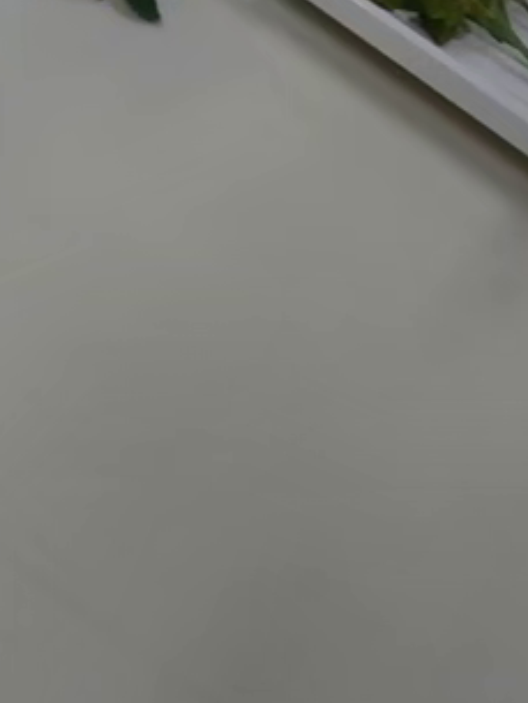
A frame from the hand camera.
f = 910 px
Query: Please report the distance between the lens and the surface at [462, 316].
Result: 21.7 inches or so.
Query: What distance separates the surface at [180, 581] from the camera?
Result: I'd say 15.5 inches.
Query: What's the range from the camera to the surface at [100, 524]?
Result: 15.7 inches, roughly.
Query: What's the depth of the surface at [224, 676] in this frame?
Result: Approximately 14.7 inches.
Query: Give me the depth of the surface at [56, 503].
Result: Around 15.7 inches.
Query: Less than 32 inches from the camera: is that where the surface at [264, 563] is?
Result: yes
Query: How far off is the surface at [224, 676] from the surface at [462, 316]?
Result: roughly 10.7 inches
